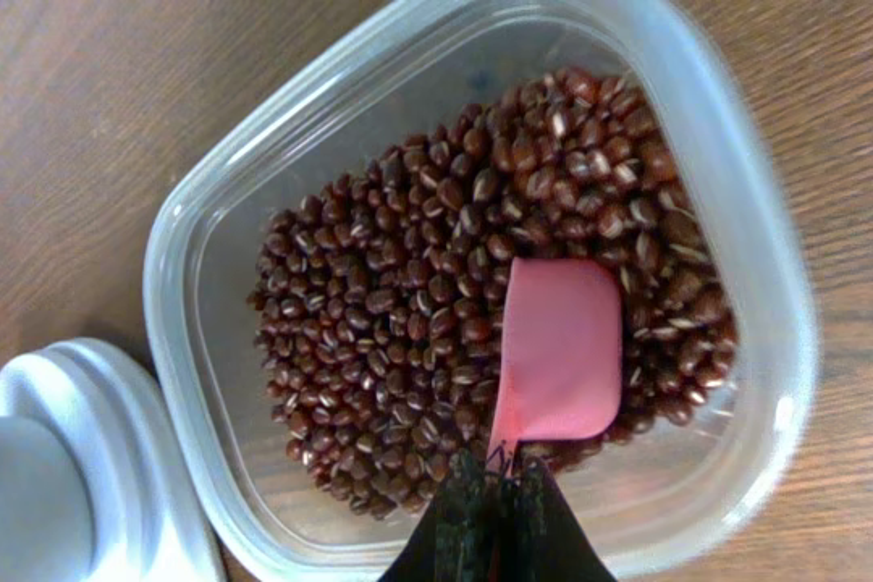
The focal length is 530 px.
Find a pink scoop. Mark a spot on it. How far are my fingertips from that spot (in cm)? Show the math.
Where the fingertips would meet: pixel (508, 483), depth ≈ 9.5 cm
Pink scoop: pixel (558, 398), depth ≈ 10.5 cm
Forward = object depth − fingertip depth = 10.5 − 9.5 = 1.0 cm
Right of the fingertips ≈ 1.0 cm
Down from the fingertips ≈ -1.3 cm
Total distance = √(forward² + right² + down²) = √(1.0² + 1.0² + (-1.3)²) = 1.9 cm
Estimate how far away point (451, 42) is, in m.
0.11
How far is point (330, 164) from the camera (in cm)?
13.6
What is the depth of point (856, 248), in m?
0.13
